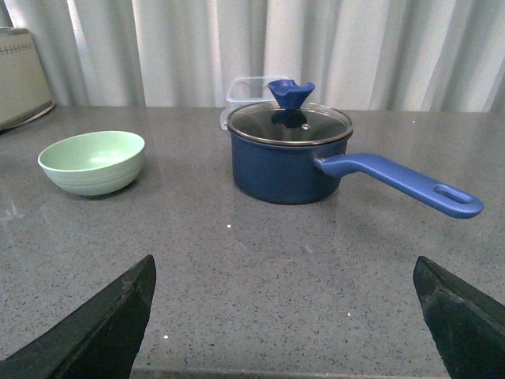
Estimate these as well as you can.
How far must the jaws travel forward to reach the level of the green bowl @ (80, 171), in cm? Leave out the unit.
26.5
Align with the green bowl: left or right?
left
